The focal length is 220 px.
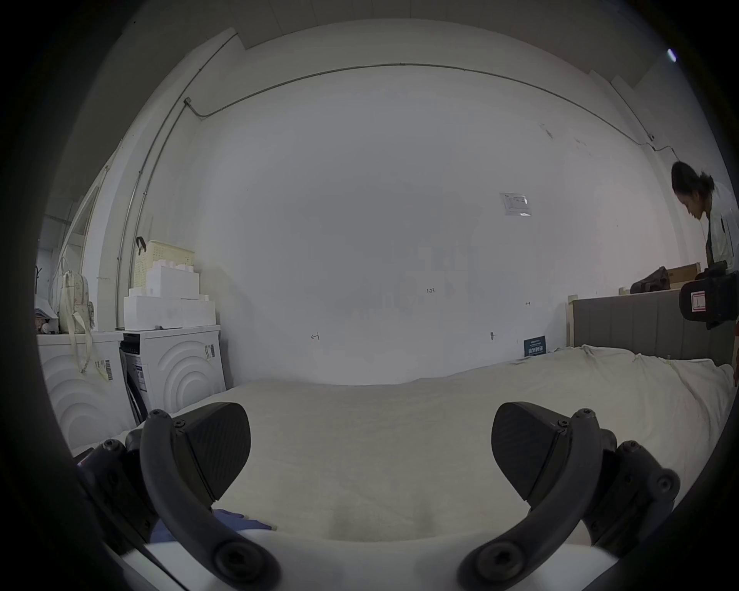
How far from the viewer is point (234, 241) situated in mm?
1256

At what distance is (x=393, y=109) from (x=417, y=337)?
63.88 inches

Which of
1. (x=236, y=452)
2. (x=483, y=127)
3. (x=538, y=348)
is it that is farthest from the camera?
(x=483, y=127)

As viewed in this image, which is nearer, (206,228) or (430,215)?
(430,215)

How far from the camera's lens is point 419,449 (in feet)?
1.504

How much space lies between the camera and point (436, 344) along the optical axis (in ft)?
3.668

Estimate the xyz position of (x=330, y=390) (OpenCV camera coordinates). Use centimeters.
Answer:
(-19.9, 46.7, 101.0)

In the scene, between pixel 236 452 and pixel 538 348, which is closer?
pixel 236 452

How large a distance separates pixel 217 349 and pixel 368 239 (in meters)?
1.100

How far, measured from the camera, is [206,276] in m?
1.260

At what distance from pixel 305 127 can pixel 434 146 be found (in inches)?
37.83

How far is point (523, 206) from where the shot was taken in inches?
44.64

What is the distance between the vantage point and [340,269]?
3.889 feet

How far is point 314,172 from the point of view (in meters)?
1.237

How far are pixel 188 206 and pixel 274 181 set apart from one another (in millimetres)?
880

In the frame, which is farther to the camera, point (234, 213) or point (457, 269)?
point (234, 213)

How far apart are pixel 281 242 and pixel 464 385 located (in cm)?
125.0

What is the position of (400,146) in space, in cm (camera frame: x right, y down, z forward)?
(19.7, -99.1, 121.1)

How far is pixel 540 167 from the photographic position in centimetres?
113.9

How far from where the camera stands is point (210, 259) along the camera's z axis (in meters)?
1.267

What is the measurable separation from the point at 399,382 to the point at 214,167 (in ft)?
7.077

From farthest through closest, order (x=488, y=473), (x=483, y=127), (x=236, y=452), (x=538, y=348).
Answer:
(x=483, y=127), (x=538, y=348), (x=488, y=473), (x=236, y=452)

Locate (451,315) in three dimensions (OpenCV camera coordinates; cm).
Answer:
(43.7, 10.2, 112.5)
